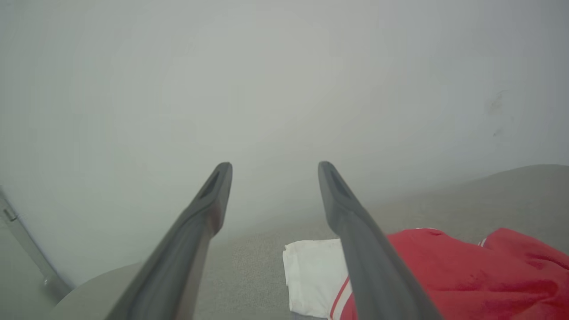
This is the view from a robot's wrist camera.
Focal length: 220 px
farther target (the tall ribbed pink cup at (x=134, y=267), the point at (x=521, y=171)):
No tall ribbed pink cup in view
